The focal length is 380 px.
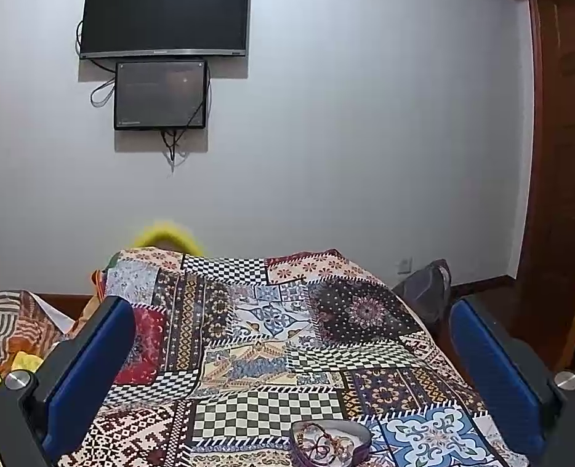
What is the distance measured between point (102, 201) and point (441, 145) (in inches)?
66.75

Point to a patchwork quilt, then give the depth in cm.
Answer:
[268, 350], 73.9 cm

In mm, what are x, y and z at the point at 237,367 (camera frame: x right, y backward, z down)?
(-92, -673, 251)

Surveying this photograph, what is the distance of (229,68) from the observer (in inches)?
59.39

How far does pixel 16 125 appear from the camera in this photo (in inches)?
52.74

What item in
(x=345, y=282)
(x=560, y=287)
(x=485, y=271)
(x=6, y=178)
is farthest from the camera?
(x=485, y=271)

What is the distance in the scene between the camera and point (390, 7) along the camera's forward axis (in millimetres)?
1577

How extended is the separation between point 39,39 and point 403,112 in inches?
70.26

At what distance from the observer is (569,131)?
5.222 ft

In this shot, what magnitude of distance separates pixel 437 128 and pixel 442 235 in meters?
0.597

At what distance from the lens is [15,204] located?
1.433m

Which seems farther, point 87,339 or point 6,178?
point 6,178

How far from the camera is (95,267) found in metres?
1.614

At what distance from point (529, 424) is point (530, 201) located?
2376mm

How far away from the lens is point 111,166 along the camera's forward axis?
4.952 feet

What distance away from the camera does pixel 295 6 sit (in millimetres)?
1488

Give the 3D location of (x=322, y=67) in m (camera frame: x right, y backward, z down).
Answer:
(0.161, -1.597, -0.751)

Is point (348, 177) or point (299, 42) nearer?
point (299, 42)
